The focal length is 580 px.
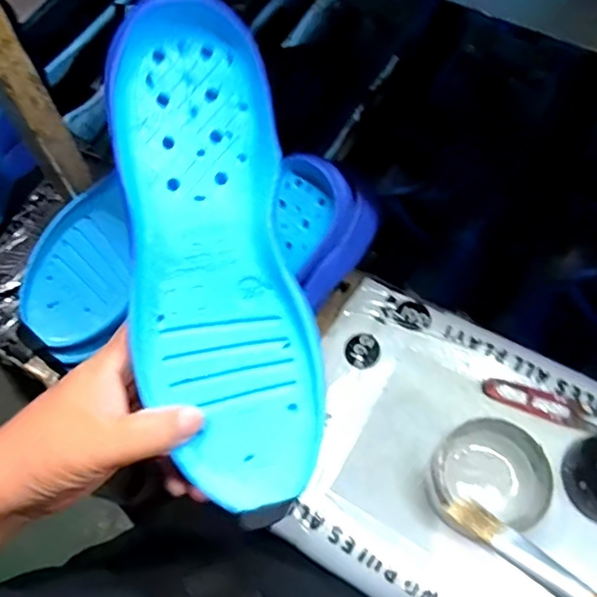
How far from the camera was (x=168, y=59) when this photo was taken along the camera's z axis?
0.278 m

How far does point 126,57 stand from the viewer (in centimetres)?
25.9

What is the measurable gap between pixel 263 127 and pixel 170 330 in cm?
11.3

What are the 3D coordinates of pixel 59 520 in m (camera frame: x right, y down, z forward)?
(-0.183, 0.169, 0.438)

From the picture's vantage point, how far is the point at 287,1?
816 mm

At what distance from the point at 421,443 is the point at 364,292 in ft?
0.483

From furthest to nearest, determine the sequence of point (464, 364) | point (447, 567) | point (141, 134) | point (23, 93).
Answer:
point (464, 364), point (447, 567), point (23, 93), point (141, 134)

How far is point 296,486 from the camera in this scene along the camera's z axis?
0.963 ft

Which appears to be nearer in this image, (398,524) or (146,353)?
(146,353)

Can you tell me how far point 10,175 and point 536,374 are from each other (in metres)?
0.553

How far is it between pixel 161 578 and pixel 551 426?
34.1 centimetres

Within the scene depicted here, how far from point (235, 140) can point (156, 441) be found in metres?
0.155

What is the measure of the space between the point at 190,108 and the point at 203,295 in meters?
0.094

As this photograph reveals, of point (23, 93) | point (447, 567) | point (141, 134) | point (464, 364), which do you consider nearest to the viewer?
point (141, 134)

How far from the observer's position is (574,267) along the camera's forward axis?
0.575 meters

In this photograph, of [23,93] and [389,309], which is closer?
[23,93]

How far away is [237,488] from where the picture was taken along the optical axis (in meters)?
0.294

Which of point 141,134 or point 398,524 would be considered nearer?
point 141,134

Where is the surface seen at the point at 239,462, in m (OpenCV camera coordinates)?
(-0.031, 0.085, 0.299)

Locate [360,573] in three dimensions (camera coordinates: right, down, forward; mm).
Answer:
(48, 213, 454)

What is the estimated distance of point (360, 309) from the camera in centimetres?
54.7

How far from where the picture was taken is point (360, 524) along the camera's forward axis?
0.471m

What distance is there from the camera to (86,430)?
28.8cm
